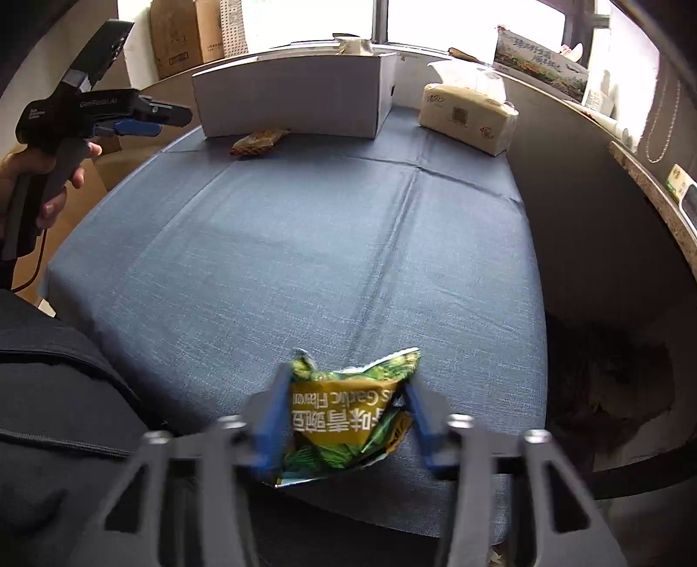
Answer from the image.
[request] At what distance from the camera does the point at column 328, row 245 appear? A rough figure will do.
[reply] 193 millimetres
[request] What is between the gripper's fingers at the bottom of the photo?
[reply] A green snack bag
[request] Is the point at column 181, row 120 further back in the scene than the point at column 473, row 217?
[reply] no
[request] Checking: how far is the green snack bag at pixel column 349, row 419 from my camera right now? A rough figure will do.
[reply] 94 millimetres
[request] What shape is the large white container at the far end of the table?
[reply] It is a long rectangular box.
[request] quick q: the point at column 212, row 336 under 63 millimetres from the cam?
[reply] no
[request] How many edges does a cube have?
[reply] Twelve
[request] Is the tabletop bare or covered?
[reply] Covered with a blue-grey cloth
